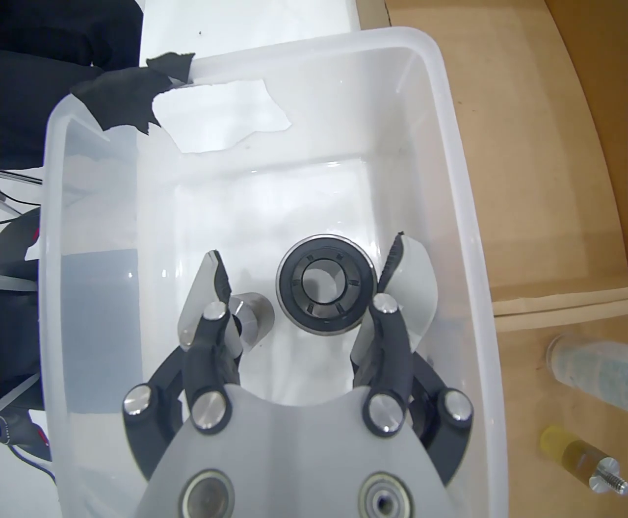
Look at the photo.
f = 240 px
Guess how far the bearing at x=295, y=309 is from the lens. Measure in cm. 11.8 centimetres.
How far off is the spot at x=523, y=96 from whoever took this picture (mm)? 188 millimetres.
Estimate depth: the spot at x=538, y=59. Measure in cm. 19.0 centimetres.
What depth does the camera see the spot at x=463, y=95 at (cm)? 19.2 centimetres.
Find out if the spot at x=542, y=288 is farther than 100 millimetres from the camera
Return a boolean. True
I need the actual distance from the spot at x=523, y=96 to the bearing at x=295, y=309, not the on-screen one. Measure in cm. 26.6 centimetres.
